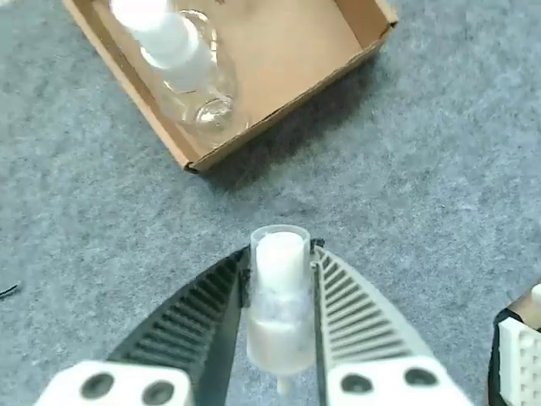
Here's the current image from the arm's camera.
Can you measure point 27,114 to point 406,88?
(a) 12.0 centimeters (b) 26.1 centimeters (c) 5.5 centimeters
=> (b) 26.1 centimeters
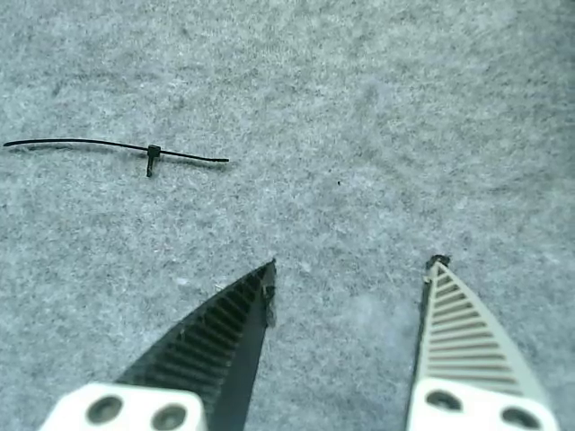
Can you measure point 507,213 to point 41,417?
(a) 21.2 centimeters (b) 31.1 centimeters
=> (a) 21.2 centimeters
